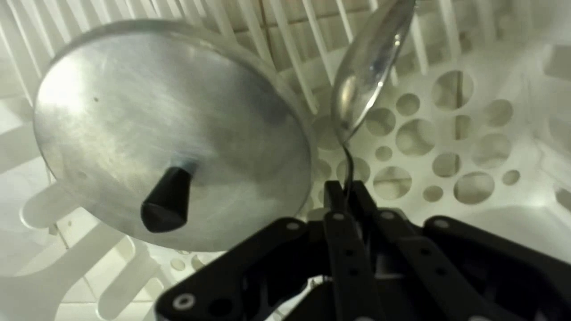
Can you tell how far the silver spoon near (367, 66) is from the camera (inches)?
Looks like 6 inches.
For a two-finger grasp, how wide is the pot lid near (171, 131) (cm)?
The pot lid near (171, 131): about 15 centimetres.
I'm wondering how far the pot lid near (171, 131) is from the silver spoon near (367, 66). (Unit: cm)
Close to 10 centimetres.
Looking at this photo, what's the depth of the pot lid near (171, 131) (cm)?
17 centimetres or so.
